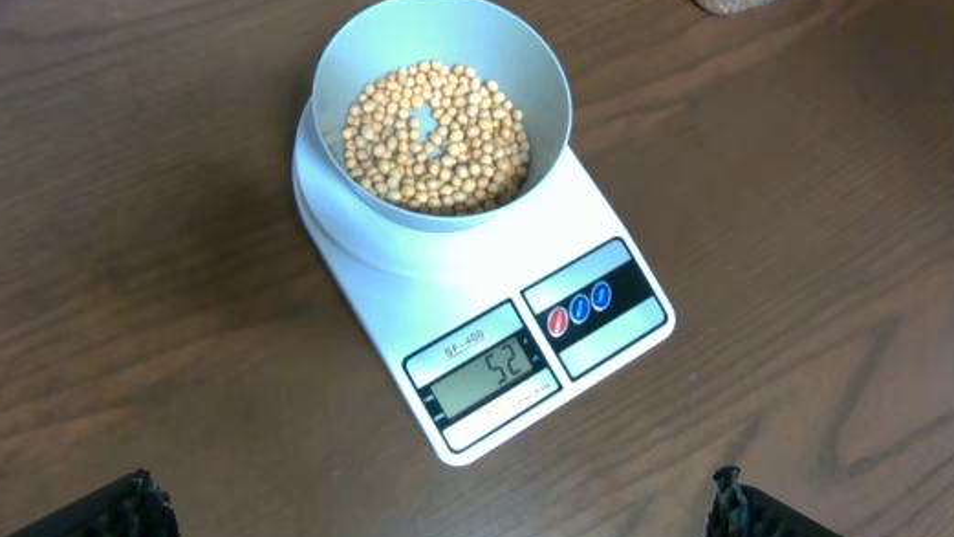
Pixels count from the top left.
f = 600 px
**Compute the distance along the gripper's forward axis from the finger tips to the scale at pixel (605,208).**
about 252 mm

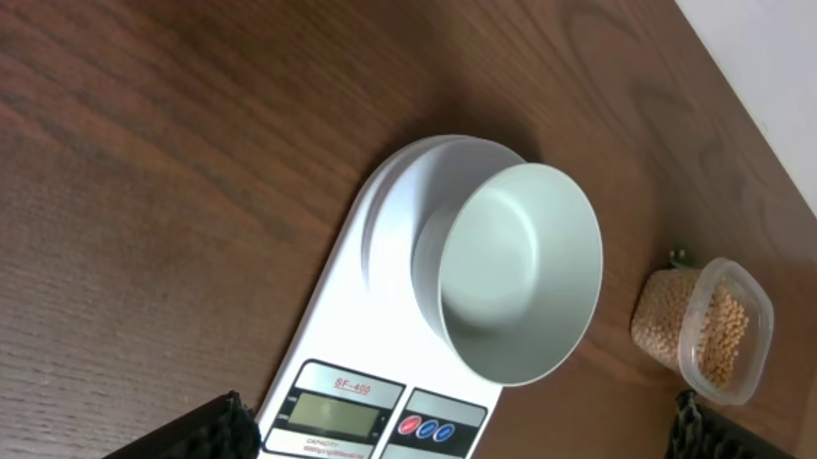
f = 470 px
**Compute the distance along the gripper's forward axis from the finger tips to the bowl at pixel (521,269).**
about 203 mm

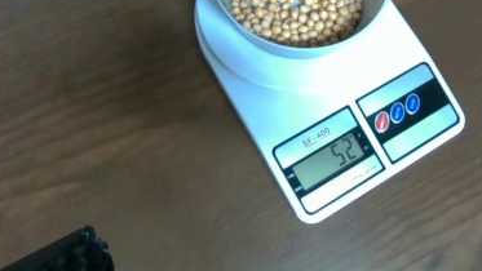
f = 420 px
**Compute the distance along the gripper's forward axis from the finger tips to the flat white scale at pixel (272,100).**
about 209 mm

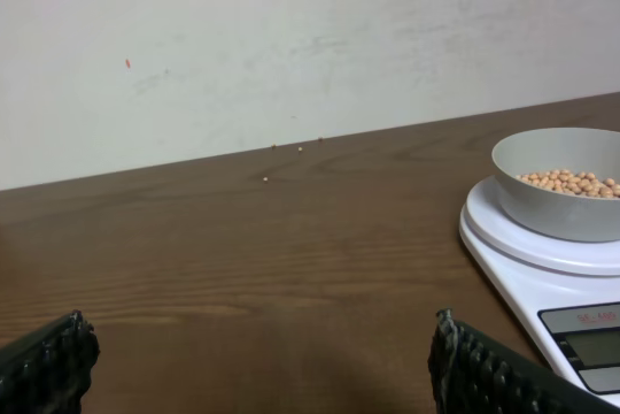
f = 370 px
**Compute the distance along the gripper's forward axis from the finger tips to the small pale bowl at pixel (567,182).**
about 227 mm

